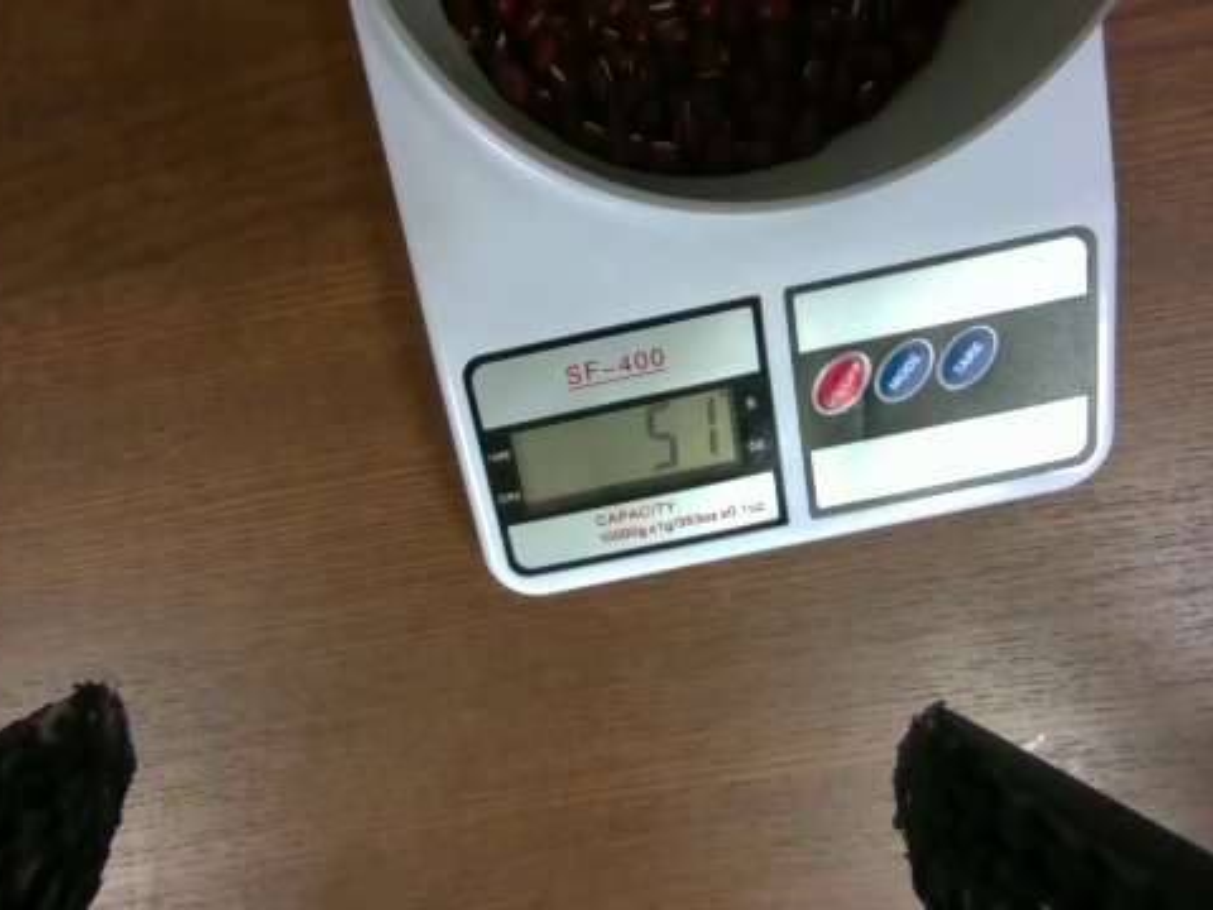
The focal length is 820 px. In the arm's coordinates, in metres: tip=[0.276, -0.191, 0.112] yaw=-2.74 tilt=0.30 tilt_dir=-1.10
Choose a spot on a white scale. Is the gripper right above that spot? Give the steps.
White scale: at (734, 380)
Spot straight below the gripper: (535, 531)
Error right in the image ≈ 0.045 m
Error up in the image ≈ 0.037 m
Image right, in the arm's axes = (cos(yaw), sin(yaw)) = (cos(-2.74), sin(-2.74)) = (-0.920, -0.391)
Image up, in the arm's axes = (-sin(yaw), cos(yaw)) = (0.391, -0.920)
Move = error right × image right + error up × image up = 0.045 × (-0.920, -0.391) + 0.037 × (0.391, -0.920) = (-0.027, -0.052) m
Target = tip + move = (0.276, -0.191) + (-0.027, -0.052) = (0.249, -0.243) m
Length of the move = √((-0.027)² + (-0.052)²) = 0.059 m
Lined up (within 0.02 m)? 0.059 ≥ 0.02, so no
